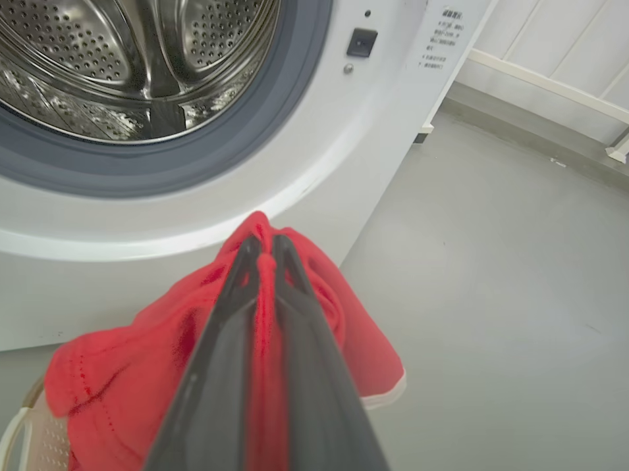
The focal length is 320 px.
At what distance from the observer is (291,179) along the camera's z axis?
0.374 metres

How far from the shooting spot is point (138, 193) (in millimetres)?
317

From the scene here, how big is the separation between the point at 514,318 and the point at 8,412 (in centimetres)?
94.8

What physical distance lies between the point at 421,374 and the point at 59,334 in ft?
1.983

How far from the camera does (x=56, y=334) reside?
16.57 inches

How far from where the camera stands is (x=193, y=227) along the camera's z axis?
375 millimetres

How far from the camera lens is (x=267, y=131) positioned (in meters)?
0.315

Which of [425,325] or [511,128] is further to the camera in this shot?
[511,128]

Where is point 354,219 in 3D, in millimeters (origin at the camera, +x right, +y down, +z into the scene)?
(52, -22, 448)

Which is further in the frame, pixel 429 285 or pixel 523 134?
pixel 523 134

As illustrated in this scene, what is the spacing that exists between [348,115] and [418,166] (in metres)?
0.863

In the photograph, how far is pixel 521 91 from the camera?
1.579 m

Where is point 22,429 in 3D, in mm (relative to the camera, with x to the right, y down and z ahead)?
(-289, 196, 283)

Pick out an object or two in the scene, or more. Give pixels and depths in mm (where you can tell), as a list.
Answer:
- basket (10, 437): 265 mm
- red clothes (116, 387)

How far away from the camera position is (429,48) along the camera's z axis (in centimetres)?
29.0

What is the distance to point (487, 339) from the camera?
0.723m

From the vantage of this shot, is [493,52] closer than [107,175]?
No

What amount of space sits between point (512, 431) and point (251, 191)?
0.621 metres
